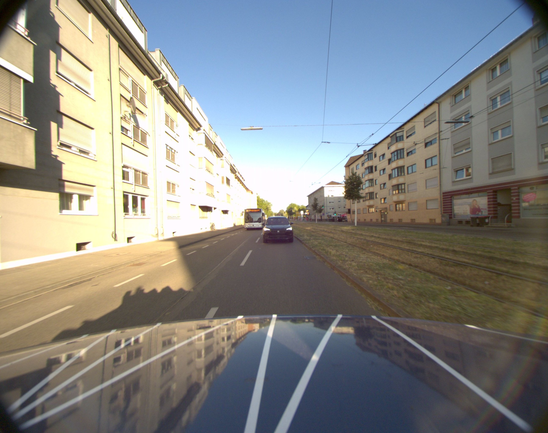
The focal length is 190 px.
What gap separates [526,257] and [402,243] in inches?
171

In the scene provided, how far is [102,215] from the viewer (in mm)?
9371

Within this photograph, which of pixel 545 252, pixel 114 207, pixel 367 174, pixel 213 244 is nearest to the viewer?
pixel 545 252

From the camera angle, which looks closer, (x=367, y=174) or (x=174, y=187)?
(x=174, y=187)

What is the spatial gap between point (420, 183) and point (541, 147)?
40.5ft

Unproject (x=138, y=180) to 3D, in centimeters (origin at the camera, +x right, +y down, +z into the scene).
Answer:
(-853, -235, 1200)

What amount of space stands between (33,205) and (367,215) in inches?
1857

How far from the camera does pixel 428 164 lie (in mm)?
26190

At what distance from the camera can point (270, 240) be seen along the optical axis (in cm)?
1108

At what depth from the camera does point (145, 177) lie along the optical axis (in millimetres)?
12684

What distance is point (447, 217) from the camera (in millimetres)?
22681

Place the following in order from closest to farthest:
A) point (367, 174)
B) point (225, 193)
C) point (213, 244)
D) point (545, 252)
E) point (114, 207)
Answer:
point (545, 252)
point (114, 207)
point (213, 244)
point (225, 193)
point (367, 174)

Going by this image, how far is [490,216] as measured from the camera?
60.0 ft

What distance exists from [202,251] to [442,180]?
28.5 metres

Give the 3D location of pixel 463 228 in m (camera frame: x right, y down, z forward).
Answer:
(18.68, 0.99, 19.11)

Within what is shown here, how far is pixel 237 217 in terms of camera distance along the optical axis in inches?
1760

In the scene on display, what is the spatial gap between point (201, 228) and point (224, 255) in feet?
47.2

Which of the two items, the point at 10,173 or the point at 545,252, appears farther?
the point at 545,252

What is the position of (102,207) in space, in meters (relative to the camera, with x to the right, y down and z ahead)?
(-8.41, -0.56, 9.39)

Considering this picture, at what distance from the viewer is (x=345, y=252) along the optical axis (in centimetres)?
800

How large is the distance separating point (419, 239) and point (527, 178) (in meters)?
13.2

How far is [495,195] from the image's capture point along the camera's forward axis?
1810 centimetres

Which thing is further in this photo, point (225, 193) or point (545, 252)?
point (225, 193)
